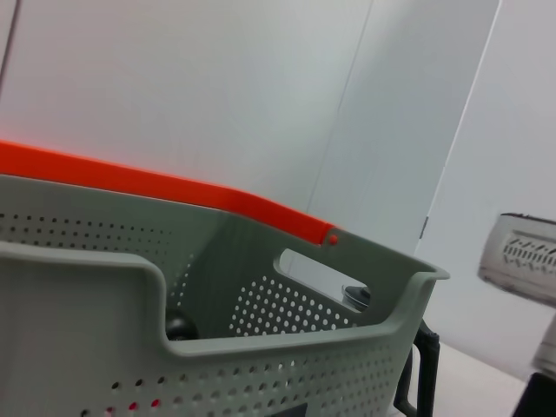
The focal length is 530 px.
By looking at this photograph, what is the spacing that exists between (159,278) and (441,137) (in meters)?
0.82

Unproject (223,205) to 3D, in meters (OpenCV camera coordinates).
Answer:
(-0.050, -0.006, 0.537)

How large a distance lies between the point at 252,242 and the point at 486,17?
658 millimetres

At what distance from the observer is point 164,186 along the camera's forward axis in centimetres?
48.9

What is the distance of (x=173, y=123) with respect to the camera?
493 mm

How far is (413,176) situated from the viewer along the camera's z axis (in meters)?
0.89

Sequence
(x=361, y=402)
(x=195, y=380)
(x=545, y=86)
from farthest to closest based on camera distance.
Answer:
(x=545, y=86) → (x=361, y=402) → (x=195, y=380)

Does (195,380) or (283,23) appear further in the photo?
(283,23)

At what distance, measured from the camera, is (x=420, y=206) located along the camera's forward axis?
94.7 centimetres

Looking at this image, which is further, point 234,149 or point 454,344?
point 454,344

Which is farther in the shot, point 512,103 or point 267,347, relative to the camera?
point 512,103

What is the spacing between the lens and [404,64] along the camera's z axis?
0.76 meters

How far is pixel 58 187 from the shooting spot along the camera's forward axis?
42.0cm

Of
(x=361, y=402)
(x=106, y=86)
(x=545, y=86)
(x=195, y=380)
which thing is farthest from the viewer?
(x=545, y=86)

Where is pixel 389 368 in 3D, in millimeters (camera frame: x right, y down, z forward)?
(82, 110, 372)

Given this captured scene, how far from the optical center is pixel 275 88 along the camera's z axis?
577 mm

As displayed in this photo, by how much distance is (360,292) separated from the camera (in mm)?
592

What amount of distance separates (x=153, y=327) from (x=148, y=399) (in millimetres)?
36

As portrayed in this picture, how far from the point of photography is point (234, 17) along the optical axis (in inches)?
20.08

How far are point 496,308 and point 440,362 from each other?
0.522 ft

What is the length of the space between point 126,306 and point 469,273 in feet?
2.81

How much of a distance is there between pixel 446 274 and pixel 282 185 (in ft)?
0.94

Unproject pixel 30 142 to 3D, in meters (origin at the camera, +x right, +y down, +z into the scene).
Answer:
(-0.182, -0.052, 0.403)
